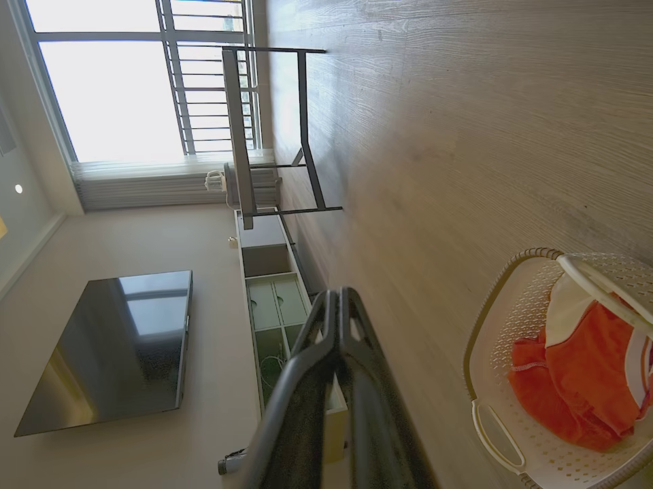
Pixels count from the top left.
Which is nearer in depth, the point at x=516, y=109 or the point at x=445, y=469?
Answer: the point at x=516, y=109
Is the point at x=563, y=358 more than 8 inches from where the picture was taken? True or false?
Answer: true
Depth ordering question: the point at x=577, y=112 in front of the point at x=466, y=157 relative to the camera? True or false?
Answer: true
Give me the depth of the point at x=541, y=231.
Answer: 23.7 inches
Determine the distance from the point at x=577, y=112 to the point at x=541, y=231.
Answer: 8.1 inches
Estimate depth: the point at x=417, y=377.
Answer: 45.7 inches
